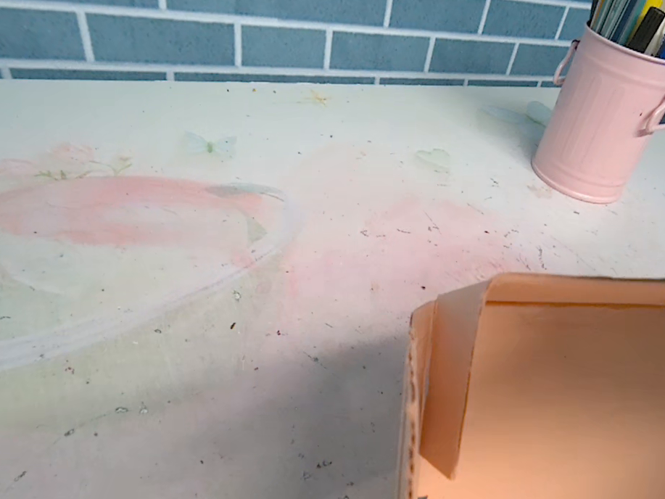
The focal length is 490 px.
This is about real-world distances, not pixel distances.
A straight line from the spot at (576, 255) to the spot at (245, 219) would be 258 mm long.
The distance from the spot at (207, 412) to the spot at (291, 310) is 79 mm.
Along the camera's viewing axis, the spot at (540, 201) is 439 mm out.
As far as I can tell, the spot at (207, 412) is 236 mm from the camera.
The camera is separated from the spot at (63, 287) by 292 mm.
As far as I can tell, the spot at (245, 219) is 361 mm from the camera.
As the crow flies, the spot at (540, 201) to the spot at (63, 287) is 372 mm.
